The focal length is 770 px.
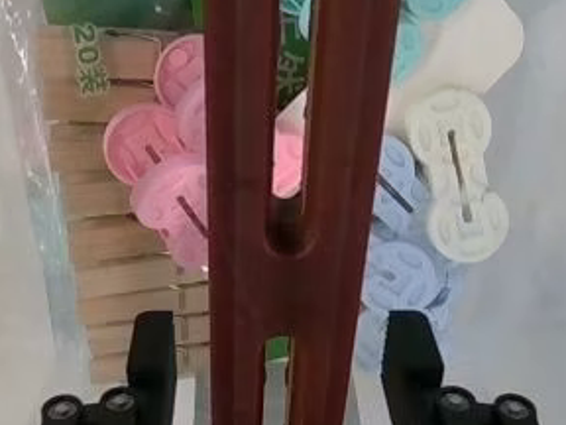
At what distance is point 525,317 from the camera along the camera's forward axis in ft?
0.977

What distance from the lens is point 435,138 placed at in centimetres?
22.0

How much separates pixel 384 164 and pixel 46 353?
0.159m

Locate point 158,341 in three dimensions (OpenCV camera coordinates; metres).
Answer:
(-0.027, 0.028, 0.166)

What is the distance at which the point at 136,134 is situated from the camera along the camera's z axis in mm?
201

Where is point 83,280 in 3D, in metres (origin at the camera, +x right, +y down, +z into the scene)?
(-0.061, 0.021, 0.232)

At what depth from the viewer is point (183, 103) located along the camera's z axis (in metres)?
0.198

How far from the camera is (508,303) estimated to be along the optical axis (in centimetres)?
29.3

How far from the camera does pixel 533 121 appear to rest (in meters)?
0.248

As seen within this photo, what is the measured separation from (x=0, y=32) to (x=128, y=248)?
7.3 cm

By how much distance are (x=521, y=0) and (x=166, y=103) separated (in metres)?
0.104

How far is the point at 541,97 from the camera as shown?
0.243 metres

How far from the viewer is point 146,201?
20.1 cm

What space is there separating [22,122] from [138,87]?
5.8 cm

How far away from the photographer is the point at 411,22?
20.1 centimetres

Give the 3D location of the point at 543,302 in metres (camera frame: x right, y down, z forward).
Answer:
(0.097, 0.034, 0.294)
